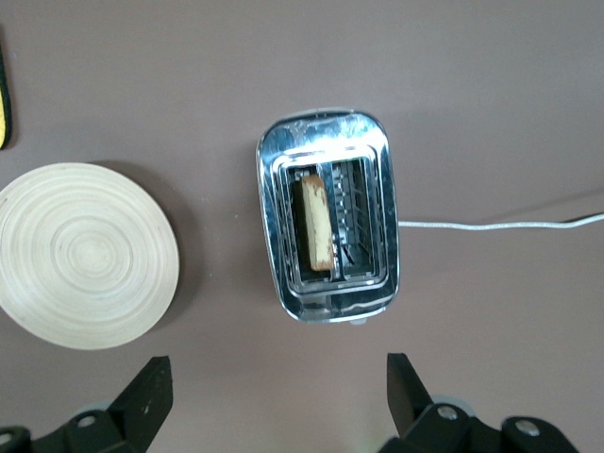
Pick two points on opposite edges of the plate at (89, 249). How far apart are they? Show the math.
Real size ≈ 30.3 cm
Edge pixels: (89, 164), (89, 348)
Size in pixels = 348 − 164 = 184 px
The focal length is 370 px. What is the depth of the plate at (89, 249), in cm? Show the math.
Distance from the camera = focal length × real size ÷ size in pixels = 370 × 30.3 ÷ 184 = 60.9 cm
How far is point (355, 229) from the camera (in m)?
0.475
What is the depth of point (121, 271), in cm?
58.9
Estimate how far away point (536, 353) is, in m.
0.661
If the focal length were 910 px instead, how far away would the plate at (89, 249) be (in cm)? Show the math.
Distance from the camera = focal length × real size ÷ size in pixels = 910 × 30.3 ÷ 184 = 149.9 cm
